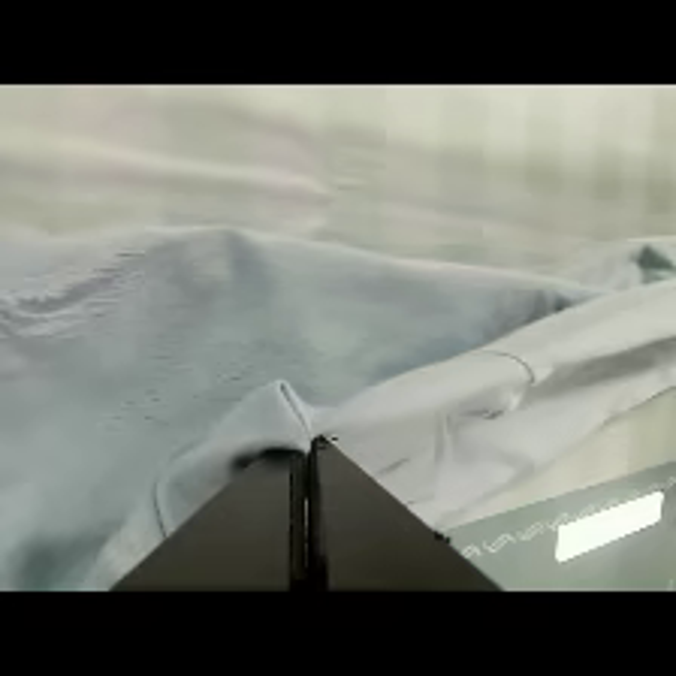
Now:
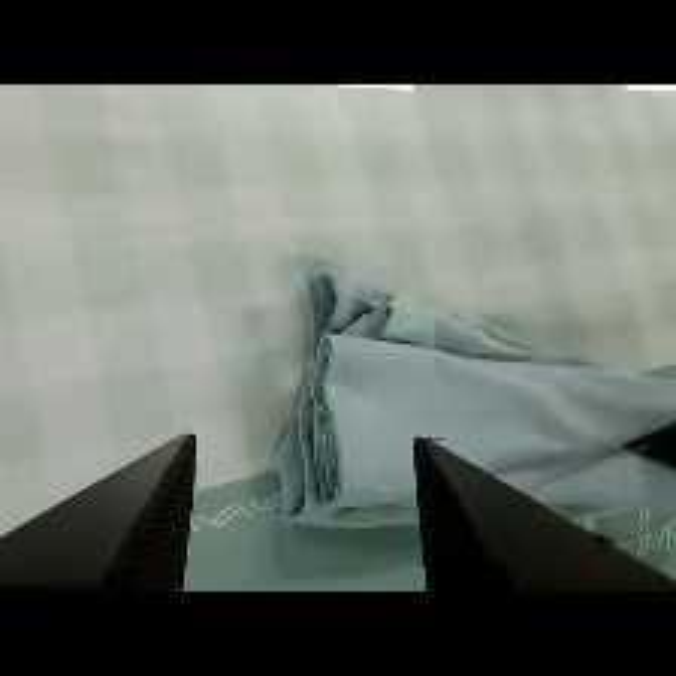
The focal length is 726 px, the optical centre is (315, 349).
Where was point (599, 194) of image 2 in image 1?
out of view
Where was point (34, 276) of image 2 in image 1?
[111, 236]
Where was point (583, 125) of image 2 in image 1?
out of view
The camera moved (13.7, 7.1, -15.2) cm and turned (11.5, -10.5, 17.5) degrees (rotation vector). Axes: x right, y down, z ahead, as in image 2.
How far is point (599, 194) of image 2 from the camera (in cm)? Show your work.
In image 1: out of view, so can't triangulate
Depth by eye ≈ 69.2 cm
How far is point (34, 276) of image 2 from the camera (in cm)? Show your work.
In image 1: (111, 236)
Lens distortion: small
Without the rotation = (111, 236) rotated by (-11.5, 10.5, -17.5) degrees = (246, 426)
Disparity in x = 246 - 34 = 212 px
Pixels from centre = 246 - 315 = -69 px
Depth = (focal length * move right - pixels from centre * move ahead) / disparity = (726 * 13.7 - (-69) * (-15.2)) / 212 = (9946.2 - 1048.8) / 212 = 8897.4 / 212 = 42.0 cm
